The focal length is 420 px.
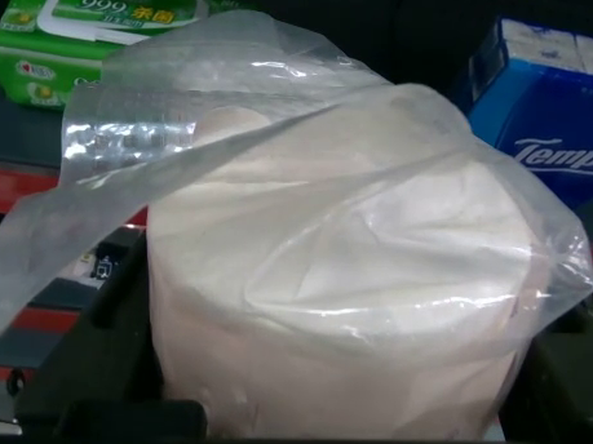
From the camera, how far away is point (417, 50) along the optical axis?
0.519 m

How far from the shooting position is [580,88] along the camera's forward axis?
280 mm

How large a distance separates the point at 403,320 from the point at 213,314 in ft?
0.104

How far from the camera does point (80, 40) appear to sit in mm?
310

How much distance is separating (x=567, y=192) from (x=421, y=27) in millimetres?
283

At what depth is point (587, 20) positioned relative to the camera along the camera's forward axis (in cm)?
54.5

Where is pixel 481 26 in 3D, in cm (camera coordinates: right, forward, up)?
(23.5, 54.7, 25.1)

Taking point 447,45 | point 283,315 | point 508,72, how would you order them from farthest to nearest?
point 447,45
point 508,72
point 283,315

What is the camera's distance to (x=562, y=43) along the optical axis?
288mm

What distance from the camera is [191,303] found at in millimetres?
73

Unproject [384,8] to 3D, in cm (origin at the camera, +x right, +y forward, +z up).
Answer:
(10.9, 53.5, 27.0)

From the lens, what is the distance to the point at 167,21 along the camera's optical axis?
33.2 cm

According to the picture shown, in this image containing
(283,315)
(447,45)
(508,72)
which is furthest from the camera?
(447,45)

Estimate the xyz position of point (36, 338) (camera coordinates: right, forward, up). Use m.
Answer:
(-0.604, 0.970, -0.271)

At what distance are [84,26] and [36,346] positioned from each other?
0.910 m

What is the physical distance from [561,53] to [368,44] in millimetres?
264

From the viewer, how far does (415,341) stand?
2.76 inches

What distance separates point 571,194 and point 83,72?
425 mm

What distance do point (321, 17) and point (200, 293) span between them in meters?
0.520

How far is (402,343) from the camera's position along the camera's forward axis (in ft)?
0.230

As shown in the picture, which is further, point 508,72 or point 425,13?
point 425,13

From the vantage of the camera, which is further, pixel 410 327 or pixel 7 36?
pixel 7 36

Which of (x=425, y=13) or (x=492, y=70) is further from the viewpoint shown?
(x=425, y=13)
